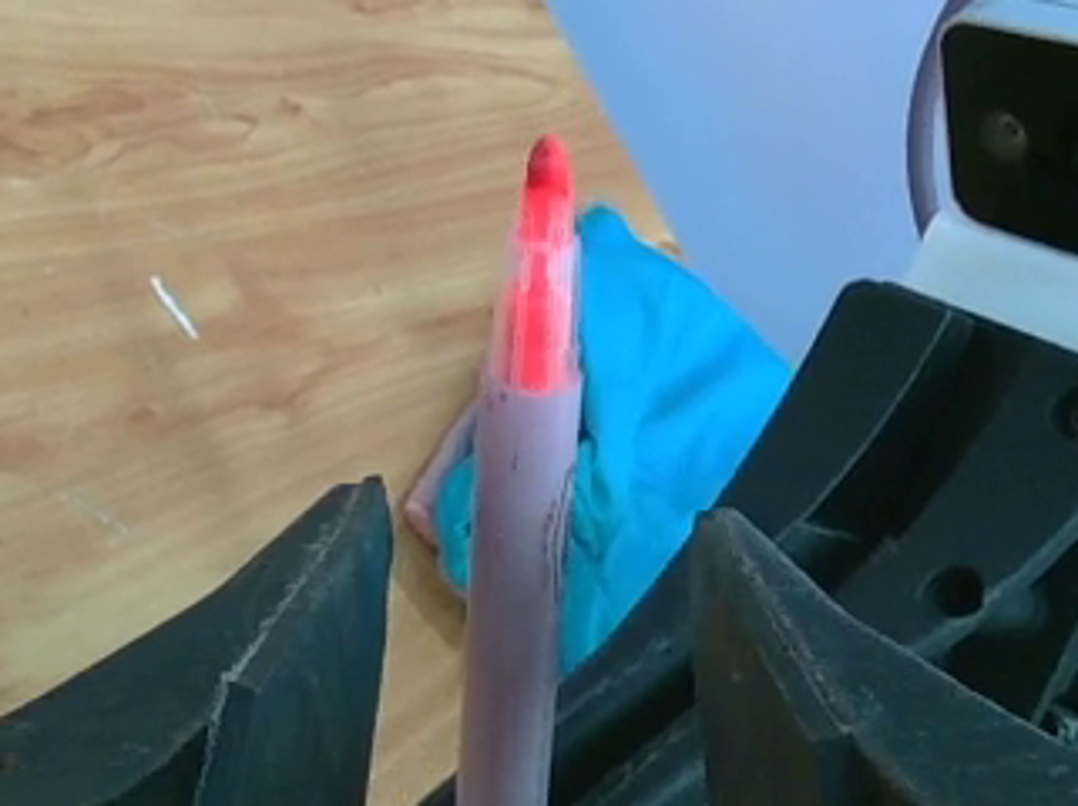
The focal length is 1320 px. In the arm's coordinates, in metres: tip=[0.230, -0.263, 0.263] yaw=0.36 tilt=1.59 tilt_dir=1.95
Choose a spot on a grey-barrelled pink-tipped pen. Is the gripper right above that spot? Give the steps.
Grey-barrelled pink-tipped pen: pixel (532, 367)
Spot straight below the gripper: (534, 524)
Error right in the picture ≈ -0.016 m
Error up in the picture ≈ 0.004 m
Picture right, in the arm's axes = (cos(yaw), sin(yaw)) = (cos(0.36), sin(0.36)) = (0.936, 0.352)
Picture up, in the arm's axes = (-sin(yaw), cos(yaw)) = (-0.352, 0.936)
Move = error right * picture right + error up * picture up = -0.016 * (0.936, 0.352) + 0.004 * (-0.352, 0.936) = (-0.016, -0.002) m
Target = tip + move = (0.230, -0.263) + (-0.016, -0.002) = (0.214, -0.265) m
Distance to move = sqrt((-0.016)^2 + (-0.002)^2) = 0.016 m
Lined up (within 0.02 m)? 0.016 < 0.02, so yes
